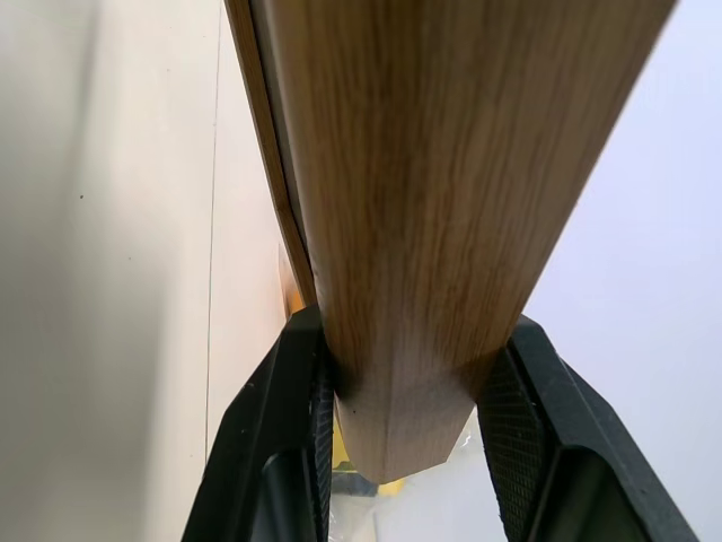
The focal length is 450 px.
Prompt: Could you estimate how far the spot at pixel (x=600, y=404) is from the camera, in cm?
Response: 6.2 cm.

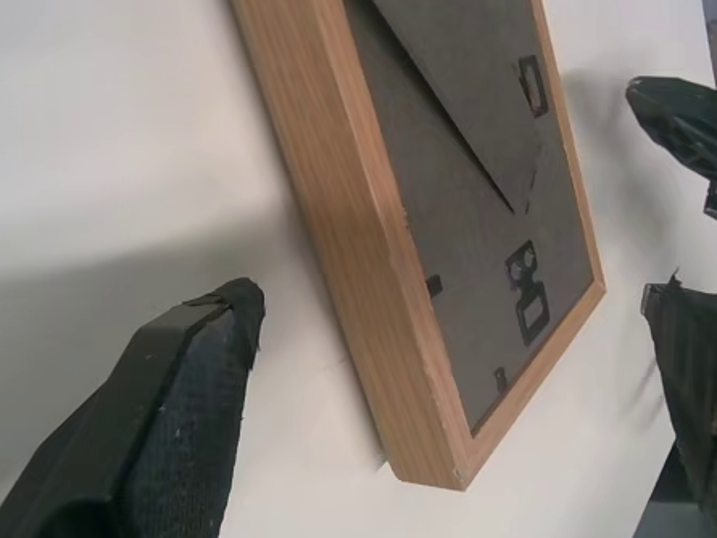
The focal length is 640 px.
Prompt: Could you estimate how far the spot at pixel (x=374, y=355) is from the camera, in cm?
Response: 13.7 cm.

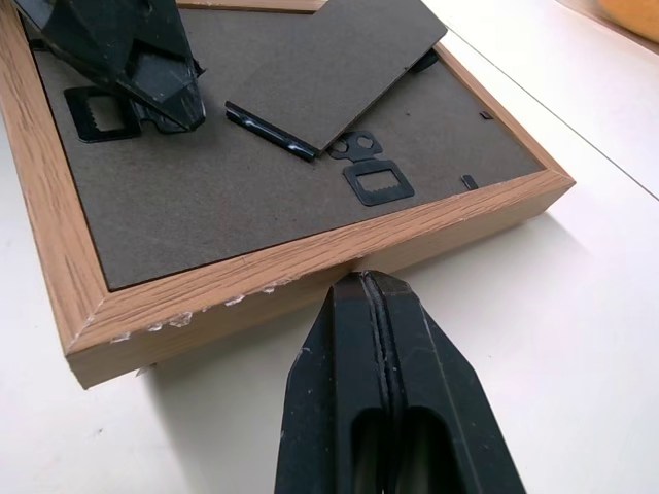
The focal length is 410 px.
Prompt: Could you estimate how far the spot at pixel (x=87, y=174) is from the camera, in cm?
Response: 9.3 cm.

